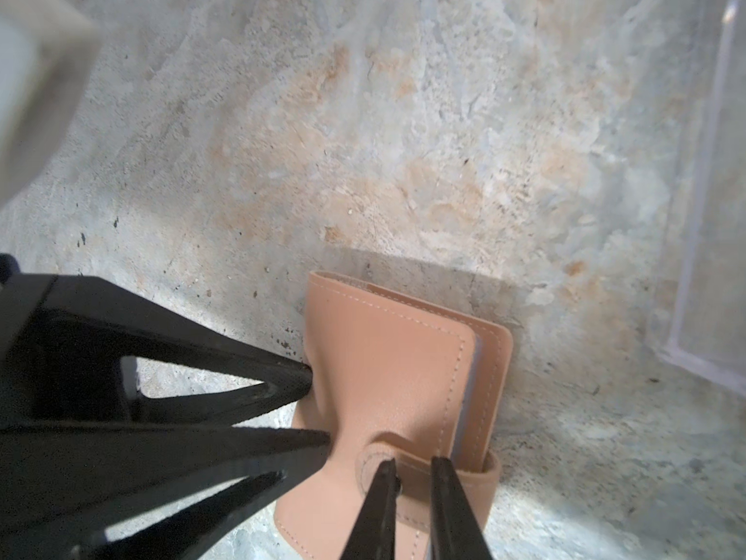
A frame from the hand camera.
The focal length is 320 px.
fingertips → the tan-pink leather-like card holder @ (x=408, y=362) ... 31 mm
